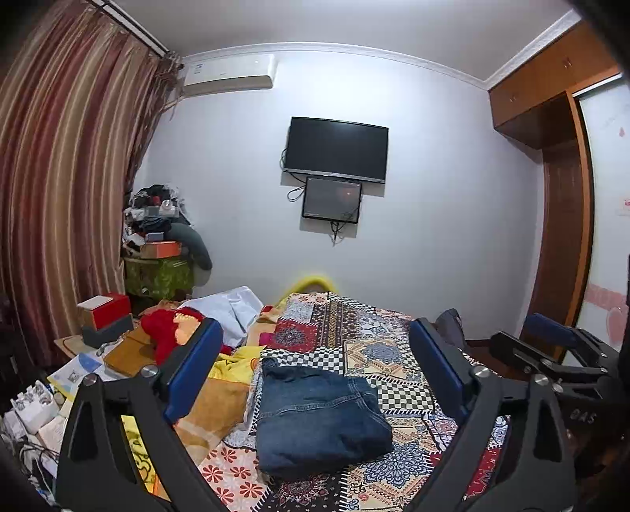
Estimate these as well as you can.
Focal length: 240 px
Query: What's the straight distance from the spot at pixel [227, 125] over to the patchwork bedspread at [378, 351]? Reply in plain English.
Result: Roughly 1.98 m in a straight line.
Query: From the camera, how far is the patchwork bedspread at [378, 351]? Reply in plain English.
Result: I'd say 0.69 m.
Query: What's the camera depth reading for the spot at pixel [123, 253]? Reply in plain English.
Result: 1.45 m or so.
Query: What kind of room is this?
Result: A cluttered bedroom
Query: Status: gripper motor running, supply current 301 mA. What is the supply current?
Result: The supply current is 301 mA.
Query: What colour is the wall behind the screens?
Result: The wall is white.
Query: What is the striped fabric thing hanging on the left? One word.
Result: Curtain
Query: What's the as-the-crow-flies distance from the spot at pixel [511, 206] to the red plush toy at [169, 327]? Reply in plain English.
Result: ~2.52 m
